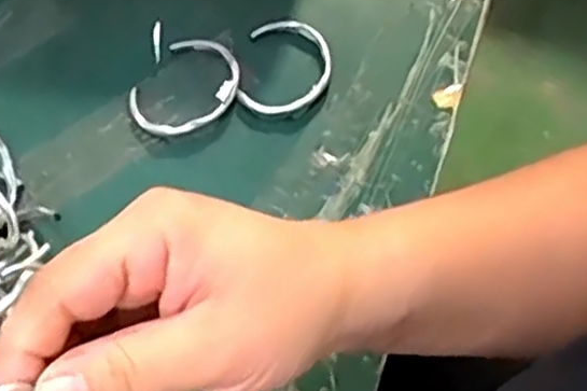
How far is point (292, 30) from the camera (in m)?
0.440
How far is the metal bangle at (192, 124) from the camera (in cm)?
43.4
